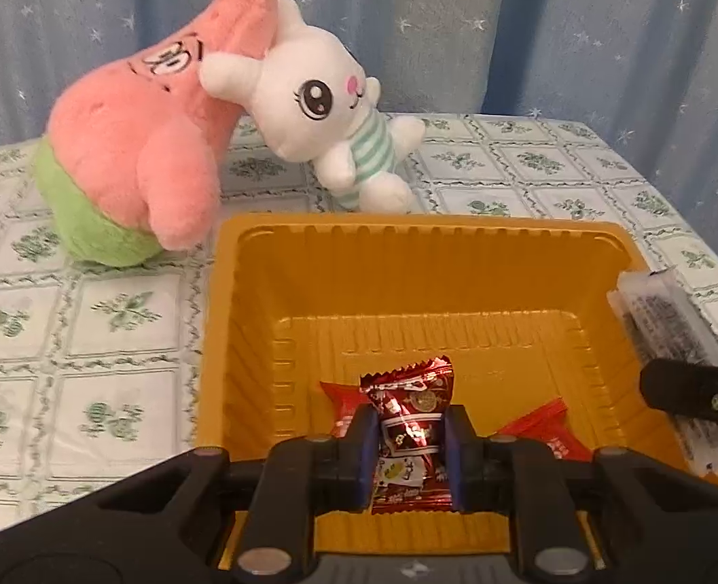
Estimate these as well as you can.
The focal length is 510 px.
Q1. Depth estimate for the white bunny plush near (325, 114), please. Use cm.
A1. 33.7

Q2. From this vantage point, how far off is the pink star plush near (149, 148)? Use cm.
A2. 28.5

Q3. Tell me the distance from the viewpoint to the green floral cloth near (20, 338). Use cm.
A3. 29.4

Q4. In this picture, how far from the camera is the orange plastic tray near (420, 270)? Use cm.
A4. 31.4

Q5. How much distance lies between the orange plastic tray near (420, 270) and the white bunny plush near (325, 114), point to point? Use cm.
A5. 12.8

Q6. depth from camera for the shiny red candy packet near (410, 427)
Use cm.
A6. 14.1

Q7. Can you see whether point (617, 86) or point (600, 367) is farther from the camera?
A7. point (617, 86)

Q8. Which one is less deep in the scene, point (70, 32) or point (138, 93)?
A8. point (138, 93)

